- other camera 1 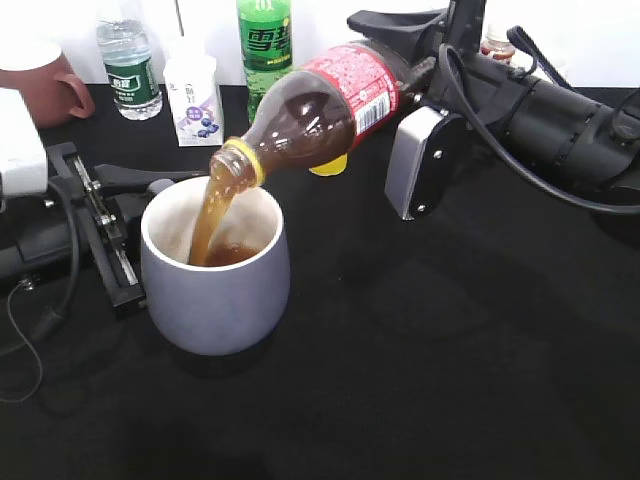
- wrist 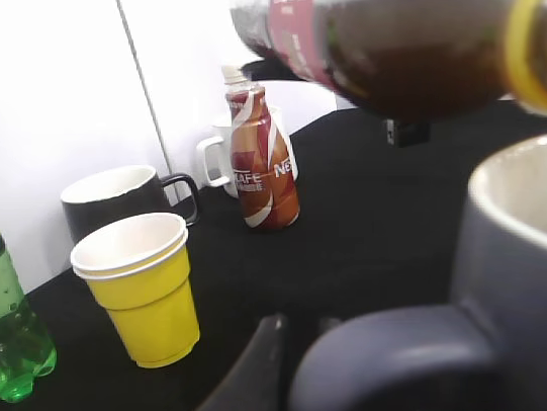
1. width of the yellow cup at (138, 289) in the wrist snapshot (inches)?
2.3 inches.
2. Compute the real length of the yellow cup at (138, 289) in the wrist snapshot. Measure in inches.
4.0 inches.
